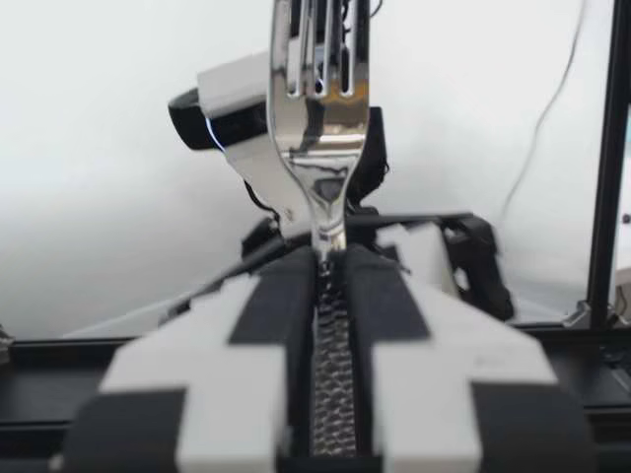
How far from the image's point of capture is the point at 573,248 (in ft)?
2.496

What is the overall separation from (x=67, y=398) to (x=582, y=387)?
527mm

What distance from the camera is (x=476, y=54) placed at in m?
0.704

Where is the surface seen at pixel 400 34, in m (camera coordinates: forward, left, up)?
(0.695, -0.072, 0.219)

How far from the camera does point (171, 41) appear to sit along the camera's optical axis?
696mm

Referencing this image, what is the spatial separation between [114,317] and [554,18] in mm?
632

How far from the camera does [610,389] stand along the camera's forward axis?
0.625m

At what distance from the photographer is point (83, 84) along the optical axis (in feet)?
2.314

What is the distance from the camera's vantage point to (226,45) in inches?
27.66

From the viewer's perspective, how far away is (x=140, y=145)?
73.4cm

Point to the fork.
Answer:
[320,109]

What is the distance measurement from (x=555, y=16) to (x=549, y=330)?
0.351 meters

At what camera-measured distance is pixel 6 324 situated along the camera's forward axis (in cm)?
79.0

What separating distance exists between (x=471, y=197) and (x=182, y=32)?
38.6 centimetres

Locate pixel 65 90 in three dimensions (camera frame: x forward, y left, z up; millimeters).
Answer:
(706, 303, 161)
